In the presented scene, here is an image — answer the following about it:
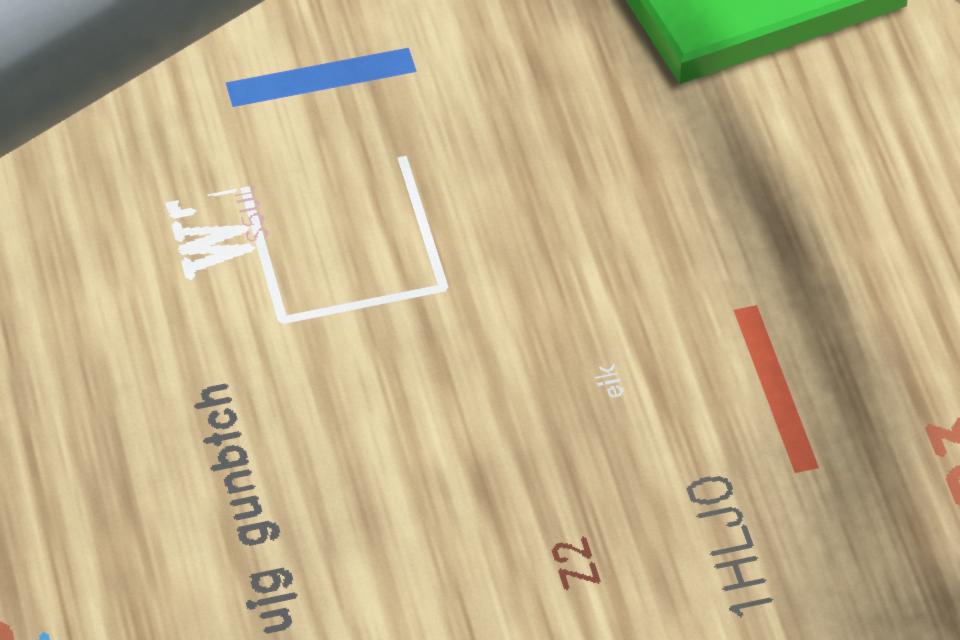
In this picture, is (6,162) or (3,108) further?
(6,162)

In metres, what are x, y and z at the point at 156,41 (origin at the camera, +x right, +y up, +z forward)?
(-0.059, 0.051, 0.731)

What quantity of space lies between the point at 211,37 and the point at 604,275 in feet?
0.582

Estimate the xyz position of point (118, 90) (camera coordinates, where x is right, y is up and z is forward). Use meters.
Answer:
(-0.128, 0.081, 1.409)

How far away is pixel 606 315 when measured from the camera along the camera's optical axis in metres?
1.344

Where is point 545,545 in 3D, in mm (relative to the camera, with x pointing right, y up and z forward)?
(21, -73, 1285)

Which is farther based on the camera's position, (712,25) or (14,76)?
(712,25)

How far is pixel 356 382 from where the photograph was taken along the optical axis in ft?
4.353

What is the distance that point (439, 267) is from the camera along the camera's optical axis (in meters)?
1.358

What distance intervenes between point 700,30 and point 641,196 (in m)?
0.069

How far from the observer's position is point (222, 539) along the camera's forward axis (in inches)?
50.68

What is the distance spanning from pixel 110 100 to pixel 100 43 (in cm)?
68.5

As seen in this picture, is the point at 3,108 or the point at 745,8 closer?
the point at 3,108

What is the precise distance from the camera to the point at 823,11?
141.2 cm

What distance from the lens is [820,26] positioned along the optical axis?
4.647ft

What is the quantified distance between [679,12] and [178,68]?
17.9cm

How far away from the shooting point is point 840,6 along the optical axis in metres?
1.414

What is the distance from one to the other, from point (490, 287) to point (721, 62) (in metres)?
0.127

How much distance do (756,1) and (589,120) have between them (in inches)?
2.95

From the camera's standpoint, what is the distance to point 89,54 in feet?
2.380

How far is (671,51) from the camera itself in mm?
1403
